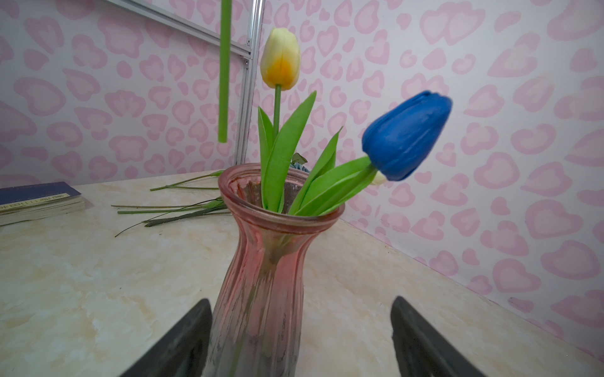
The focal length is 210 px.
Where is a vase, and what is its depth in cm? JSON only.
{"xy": [256, 324], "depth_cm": 17.2}
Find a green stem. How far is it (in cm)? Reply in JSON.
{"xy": [277, 87], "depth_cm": 17.9}
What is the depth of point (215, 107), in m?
0.769
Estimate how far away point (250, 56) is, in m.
0.770
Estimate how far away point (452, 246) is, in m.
0.511
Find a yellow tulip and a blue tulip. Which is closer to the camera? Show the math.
Yellow tulip: at (280, 62), depth ≈ 16.9 cm
Blue tulip: at (399, 138), depth ≈ 10.2 cm
Comparison: 10.2 < 16.9
Closer to the camera: blue tulip
